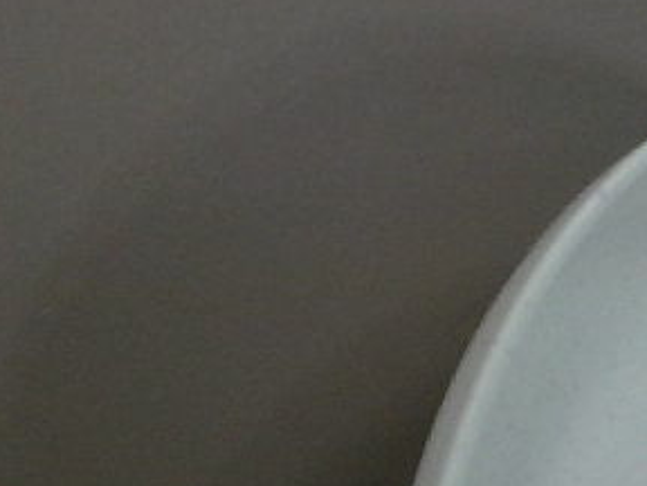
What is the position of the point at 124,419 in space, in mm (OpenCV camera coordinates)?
(-34, 30, 182)

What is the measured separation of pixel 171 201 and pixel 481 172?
6.5 centimetres

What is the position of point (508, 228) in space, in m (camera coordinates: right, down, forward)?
(0.038, -0.003, 0.215)

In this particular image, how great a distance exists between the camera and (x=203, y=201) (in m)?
0.189

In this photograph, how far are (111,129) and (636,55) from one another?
0.120 m

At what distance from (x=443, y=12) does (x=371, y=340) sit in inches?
2.70

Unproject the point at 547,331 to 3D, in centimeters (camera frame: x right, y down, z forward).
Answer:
(4.0, 1.6, 19.0)

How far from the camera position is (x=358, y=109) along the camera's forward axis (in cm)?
20.3

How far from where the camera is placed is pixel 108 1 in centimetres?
18.5

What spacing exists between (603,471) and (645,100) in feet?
0.274

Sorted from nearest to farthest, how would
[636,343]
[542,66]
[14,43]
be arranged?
[14,43] < [636,343] < [542,66]

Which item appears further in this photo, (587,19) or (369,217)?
(587,19)

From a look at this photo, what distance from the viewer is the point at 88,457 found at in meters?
0.179

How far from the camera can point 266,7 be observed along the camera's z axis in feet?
0.645

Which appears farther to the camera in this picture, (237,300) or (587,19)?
(587,19)

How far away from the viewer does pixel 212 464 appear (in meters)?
0.187

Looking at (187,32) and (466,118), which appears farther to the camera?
(466,118)

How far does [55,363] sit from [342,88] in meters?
0.074

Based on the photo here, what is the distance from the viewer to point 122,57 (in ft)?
0.606

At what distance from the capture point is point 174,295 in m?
0.186

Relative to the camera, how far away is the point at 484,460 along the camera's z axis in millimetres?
183

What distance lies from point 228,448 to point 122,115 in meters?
0.062

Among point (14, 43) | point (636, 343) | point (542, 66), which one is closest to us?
point (14, 43)
